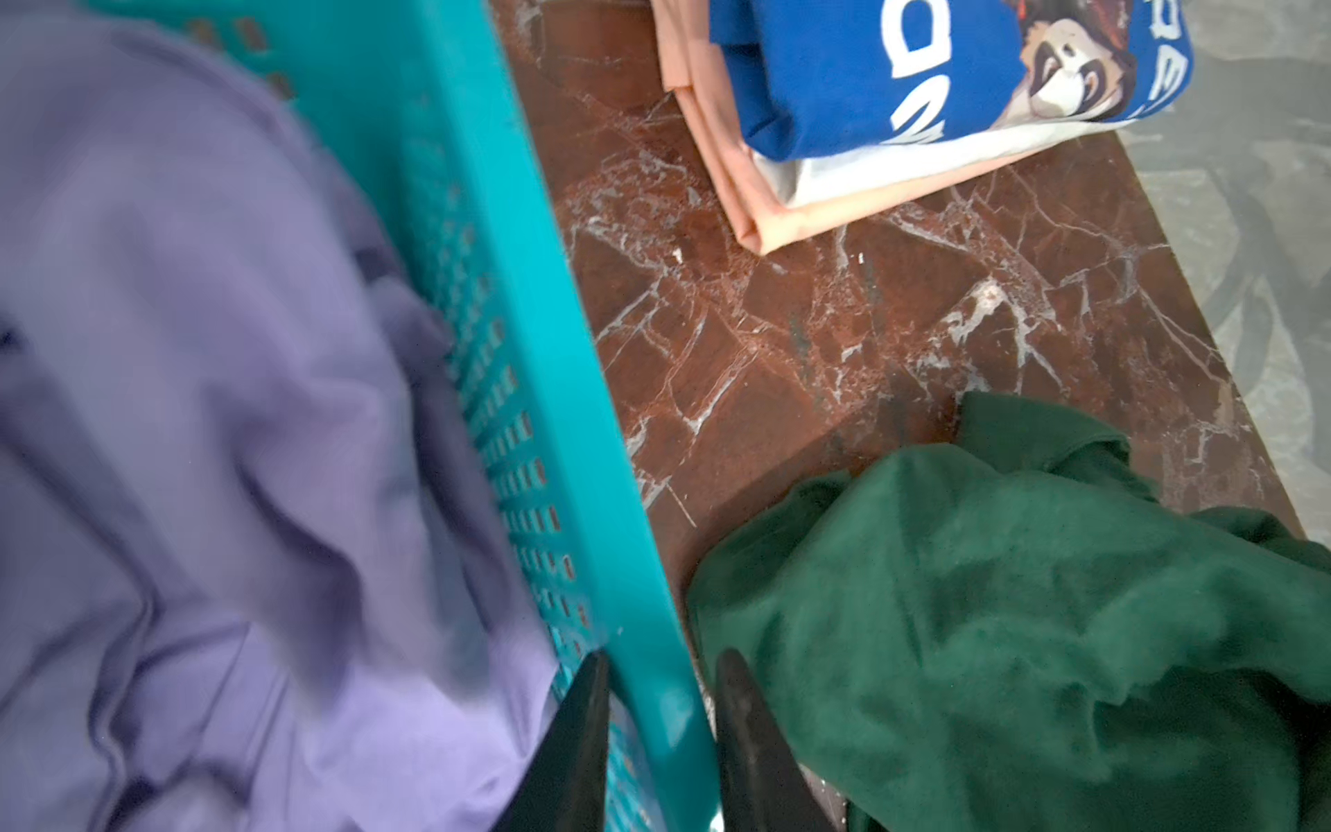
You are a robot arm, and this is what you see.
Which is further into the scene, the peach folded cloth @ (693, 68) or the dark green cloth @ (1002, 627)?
The peach folded cloth
